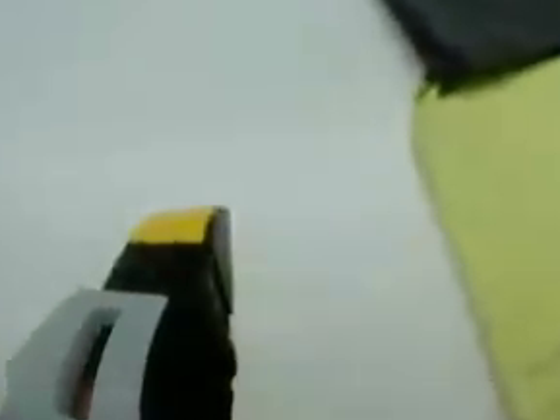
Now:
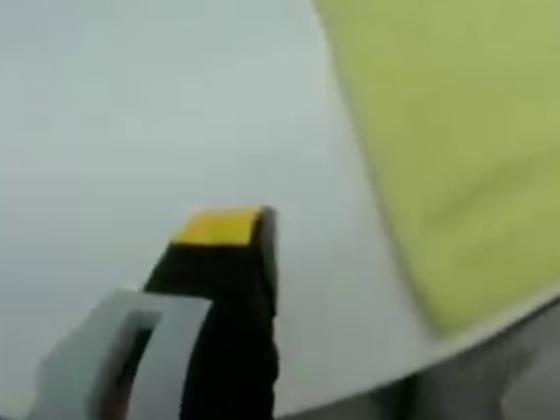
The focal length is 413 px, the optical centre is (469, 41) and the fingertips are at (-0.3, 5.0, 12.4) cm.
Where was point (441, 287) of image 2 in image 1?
out of view
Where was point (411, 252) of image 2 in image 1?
[515, 397]
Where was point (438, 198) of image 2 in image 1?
[538, 359]
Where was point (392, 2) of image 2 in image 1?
[497, 204]
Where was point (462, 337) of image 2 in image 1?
out of view
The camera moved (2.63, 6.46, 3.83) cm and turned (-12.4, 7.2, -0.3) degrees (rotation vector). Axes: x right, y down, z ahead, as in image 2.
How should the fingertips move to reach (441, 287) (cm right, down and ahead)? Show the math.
Same point in image 1: out of view, so can't triangulate
Depth ≈ 15.0 cm
Right of the camera ≈ -1.2 cm
Down from the camera ≈ 10.2 cm
Offset = (right, down, depth) - fingertips = (-1.2, 10.2, 15.0) - (-0.3, 5.0, 12.4) = (-0.9, 5.2, 2.6) cm
Is that point where the fingertips would close? no
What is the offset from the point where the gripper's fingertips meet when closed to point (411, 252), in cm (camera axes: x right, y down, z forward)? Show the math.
Same point in image 1: (515, 397)
Lens distortion: too large to triangulate
Depth ≈ 15.3 cm
Right of the camera ≈ -2.4 cm
Down from the camera ≈ 8.7 cm
Offset = (right, down, depth) - fingertips = (-2.4, 8.7, 15.3) - (-0.3, 5.0, 12.4) = (-2.1, 3.7, 2.9) cm
Is that point where the fingertips would close? no
